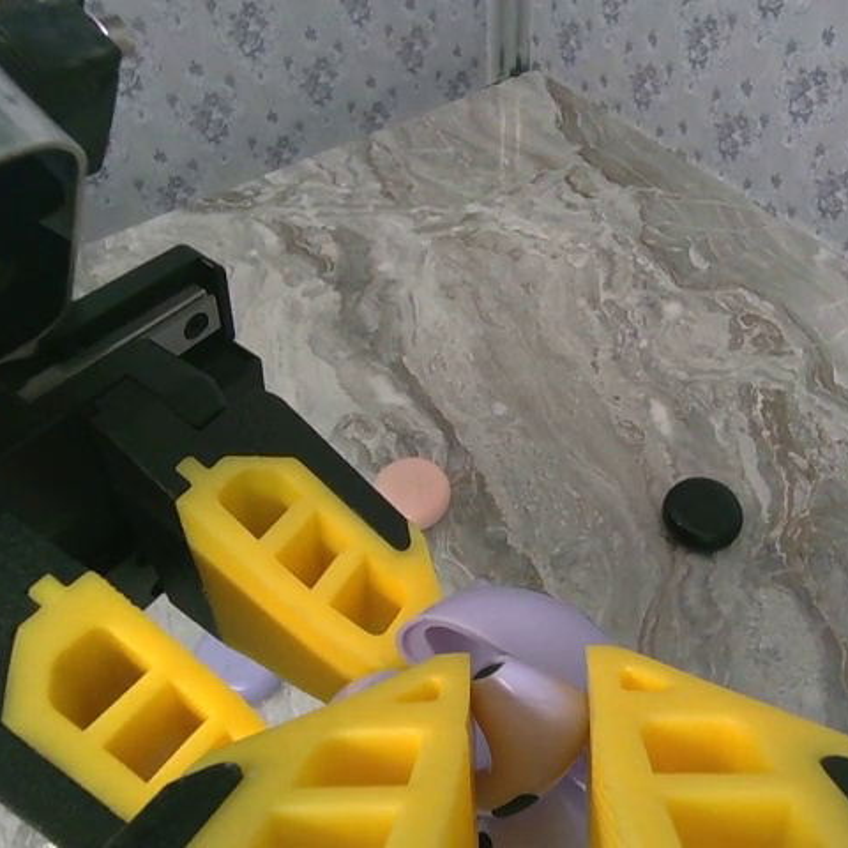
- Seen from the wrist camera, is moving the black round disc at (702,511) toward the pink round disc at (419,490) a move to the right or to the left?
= left
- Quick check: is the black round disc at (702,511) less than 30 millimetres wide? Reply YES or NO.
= NO.
